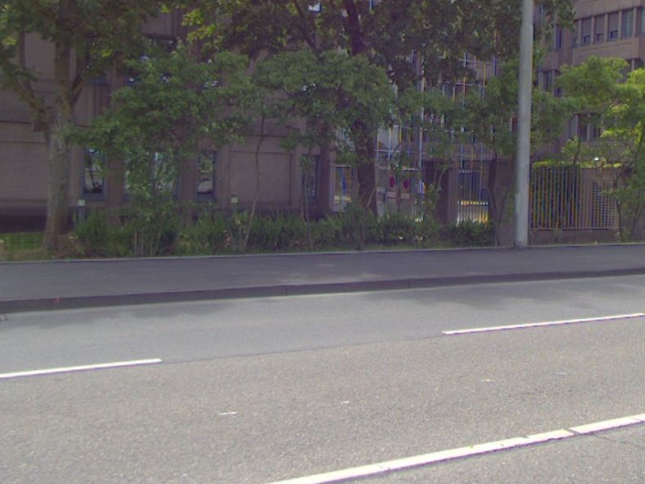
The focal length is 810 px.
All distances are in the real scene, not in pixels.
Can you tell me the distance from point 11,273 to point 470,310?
20.1ft

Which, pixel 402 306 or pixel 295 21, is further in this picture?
pixel 295 21

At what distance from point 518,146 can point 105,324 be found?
10312mm

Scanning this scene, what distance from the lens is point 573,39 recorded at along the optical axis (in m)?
51.3

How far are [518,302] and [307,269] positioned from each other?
11.0 ft

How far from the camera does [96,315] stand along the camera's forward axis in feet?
30.1

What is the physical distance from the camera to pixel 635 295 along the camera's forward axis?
35.6 ft

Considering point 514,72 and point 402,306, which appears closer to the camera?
point 402,306

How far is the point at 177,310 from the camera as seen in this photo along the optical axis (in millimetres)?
9523

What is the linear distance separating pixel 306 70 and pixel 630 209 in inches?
392

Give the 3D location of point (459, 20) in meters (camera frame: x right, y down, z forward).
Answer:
(3.21, -4.94, 18.39)

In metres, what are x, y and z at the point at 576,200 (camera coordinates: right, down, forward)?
(8.34, -1.28, 25.95)

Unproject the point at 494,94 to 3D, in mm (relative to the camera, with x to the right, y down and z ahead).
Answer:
(3856, -3183, 17759)

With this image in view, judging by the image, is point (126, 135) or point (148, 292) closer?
point (148, 292)

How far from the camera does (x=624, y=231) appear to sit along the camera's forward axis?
2014 cm

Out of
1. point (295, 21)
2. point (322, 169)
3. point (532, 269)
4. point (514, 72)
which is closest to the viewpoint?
point (532, 269)

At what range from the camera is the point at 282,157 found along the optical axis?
29241mm

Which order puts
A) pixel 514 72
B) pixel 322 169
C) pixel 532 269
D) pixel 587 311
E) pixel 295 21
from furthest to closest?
pixel 322 169 → pixel 295 21 → pixel 514 72 → pixel 532 269 → pixel 587 311

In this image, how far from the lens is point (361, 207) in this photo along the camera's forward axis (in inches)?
667

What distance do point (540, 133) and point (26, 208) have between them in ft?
51.4

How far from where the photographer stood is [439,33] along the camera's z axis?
1824 centimetres

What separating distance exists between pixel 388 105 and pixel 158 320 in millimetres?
7979

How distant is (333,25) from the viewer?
20.1m
